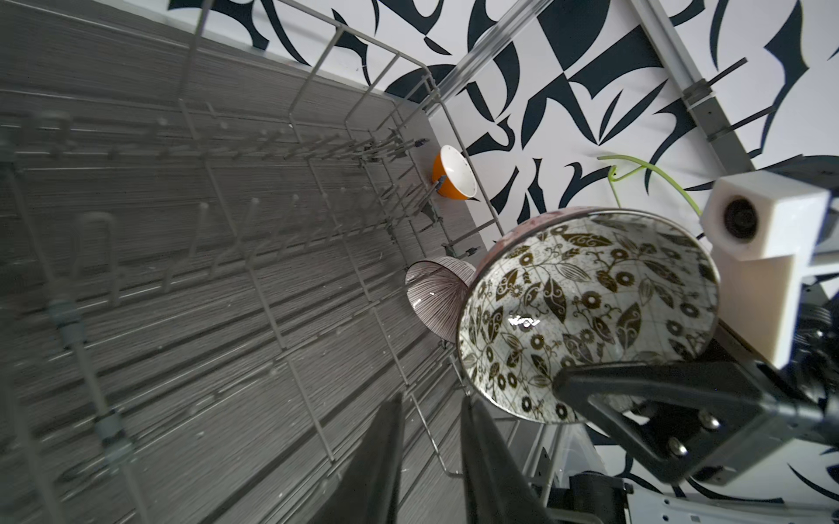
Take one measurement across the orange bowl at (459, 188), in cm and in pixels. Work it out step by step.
Real size: about 10.5 cm
Edge pixels: (440, 150), (463, 199)
Apparent size = sqrt((463 - 440)^2 + (199 - 150)^2) = 54 px
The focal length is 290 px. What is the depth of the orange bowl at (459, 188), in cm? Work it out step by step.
Depth = focal length * real size / apparent size = 290 * 10.5 / 54 = 56.4 cm
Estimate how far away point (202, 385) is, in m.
0.237
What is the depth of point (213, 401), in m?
0.237
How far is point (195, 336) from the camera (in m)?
0.245
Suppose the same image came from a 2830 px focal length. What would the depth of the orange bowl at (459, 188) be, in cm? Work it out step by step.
Depth = focal length * real size / apparent size = 2830 * 10.5 / 54 = 550.3 cm
